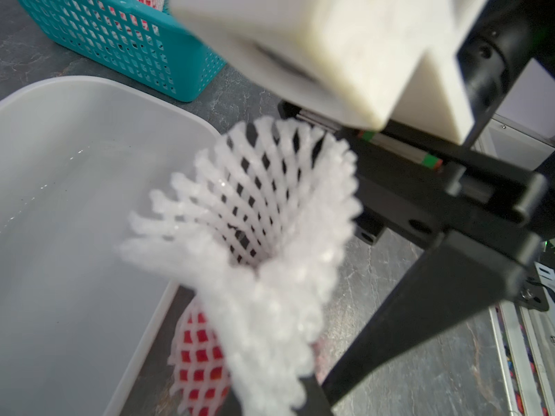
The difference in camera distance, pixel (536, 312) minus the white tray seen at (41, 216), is 10.5 cm.
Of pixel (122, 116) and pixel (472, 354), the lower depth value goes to pixel (122, 116).
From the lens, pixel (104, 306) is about 17.1 cm away.
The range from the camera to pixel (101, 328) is 16.5 cm.
